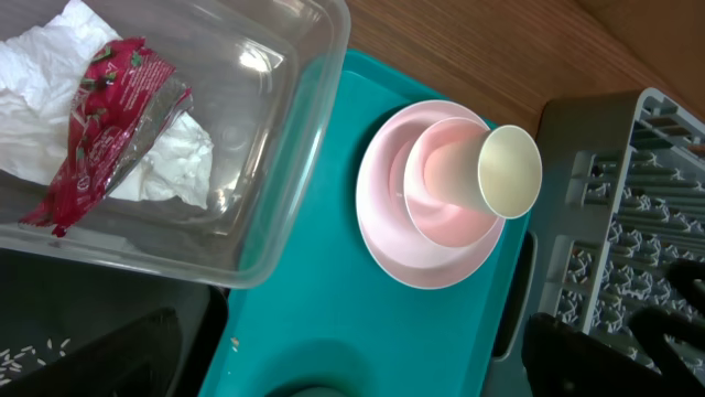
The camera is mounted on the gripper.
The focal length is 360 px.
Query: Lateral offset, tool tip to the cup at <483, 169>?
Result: 104 millimeters to the right.
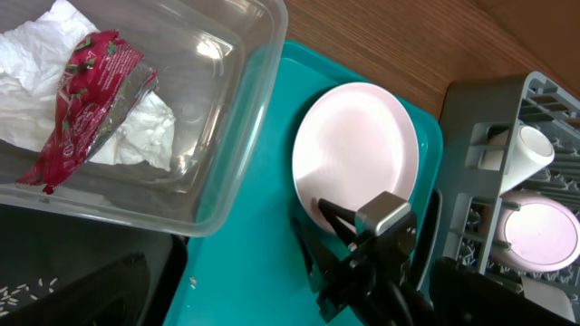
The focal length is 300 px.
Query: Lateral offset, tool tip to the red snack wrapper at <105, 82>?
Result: 134 millimeters to the left.
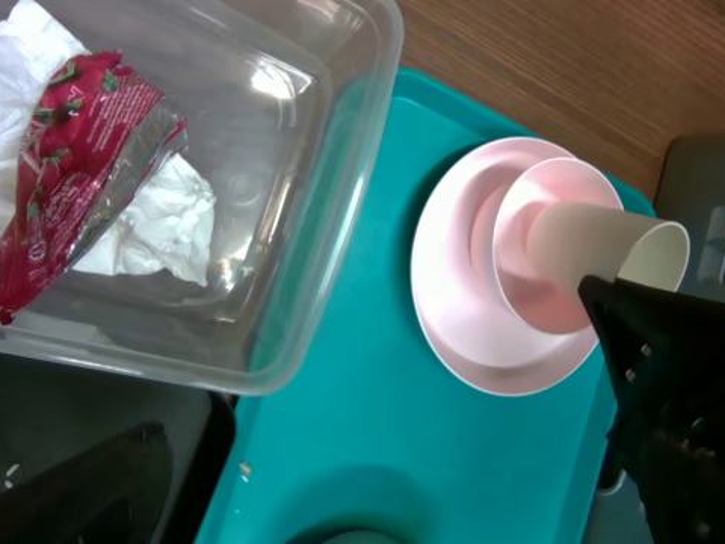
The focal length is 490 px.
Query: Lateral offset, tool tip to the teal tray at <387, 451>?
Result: 15 millimeters to the left.
